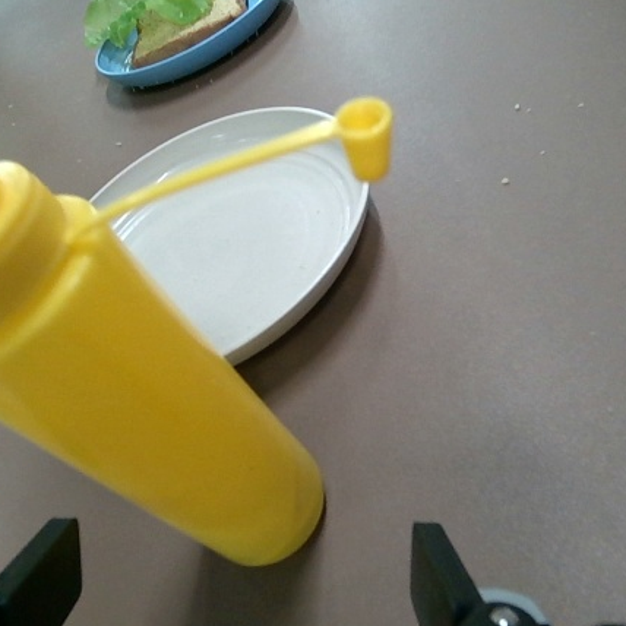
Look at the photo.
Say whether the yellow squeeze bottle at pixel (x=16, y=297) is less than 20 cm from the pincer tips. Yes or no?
Yes.
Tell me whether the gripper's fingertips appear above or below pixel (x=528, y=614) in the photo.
Above.
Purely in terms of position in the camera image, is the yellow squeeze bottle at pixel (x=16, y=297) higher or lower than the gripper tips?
Higher.
